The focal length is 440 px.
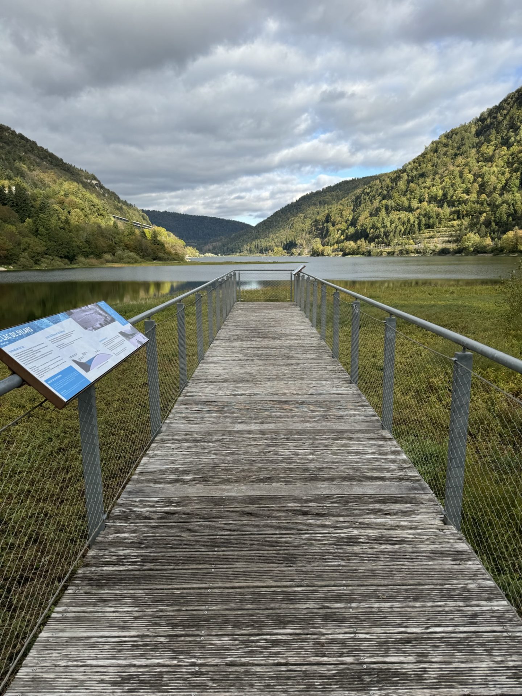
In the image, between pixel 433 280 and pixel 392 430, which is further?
pixel 433 280

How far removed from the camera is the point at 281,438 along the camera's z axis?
342 cm

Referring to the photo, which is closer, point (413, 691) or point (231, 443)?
point (413, 691)

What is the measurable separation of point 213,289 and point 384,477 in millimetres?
5215

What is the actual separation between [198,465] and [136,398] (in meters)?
4.70

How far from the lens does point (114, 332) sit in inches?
102

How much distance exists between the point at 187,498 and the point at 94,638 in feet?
3.34

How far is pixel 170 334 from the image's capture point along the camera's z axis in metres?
12.9

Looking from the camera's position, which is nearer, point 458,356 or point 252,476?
point 458,356

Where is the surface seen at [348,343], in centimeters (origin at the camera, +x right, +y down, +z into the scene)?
(216, -10, 1077)

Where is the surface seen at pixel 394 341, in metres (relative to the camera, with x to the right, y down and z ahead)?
(1.03, -0.05, 3.40)

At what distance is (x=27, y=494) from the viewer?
15.0 feet

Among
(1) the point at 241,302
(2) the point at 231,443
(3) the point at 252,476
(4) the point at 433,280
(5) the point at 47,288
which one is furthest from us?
(5) the point at 47,288

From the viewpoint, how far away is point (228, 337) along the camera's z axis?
7.91 metres

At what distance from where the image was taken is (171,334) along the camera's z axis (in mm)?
13250

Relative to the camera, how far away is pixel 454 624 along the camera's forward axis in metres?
1.61

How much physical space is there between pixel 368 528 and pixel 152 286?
118ft

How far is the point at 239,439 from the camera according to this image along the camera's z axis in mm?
3408

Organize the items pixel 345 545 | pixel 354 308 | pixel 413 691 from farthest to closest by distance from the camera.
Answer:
pixel 354 308 → pixel 345 545 → pixel 413 691

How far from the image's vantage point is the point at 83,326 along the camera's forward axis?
223cm

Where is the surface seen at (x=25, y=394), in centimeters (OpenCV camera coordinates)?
(-440, 88, 819)

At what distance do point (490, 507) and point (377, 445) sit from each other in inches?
43.3

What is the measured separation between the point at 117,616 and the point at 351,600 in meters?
0.91
